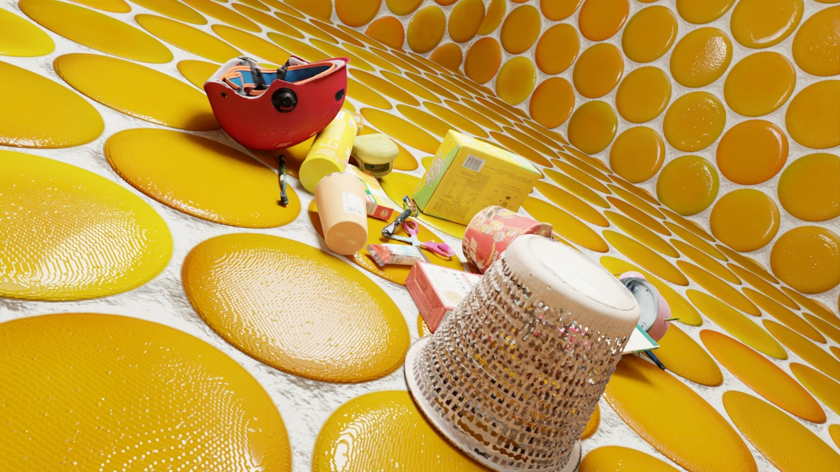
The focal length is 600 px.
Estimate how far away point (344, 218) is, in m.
0.83
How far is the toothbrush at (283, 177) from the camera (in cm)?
96.1
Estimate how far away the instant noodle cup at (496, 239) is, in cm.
99.9
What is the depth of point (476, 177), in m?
1.15
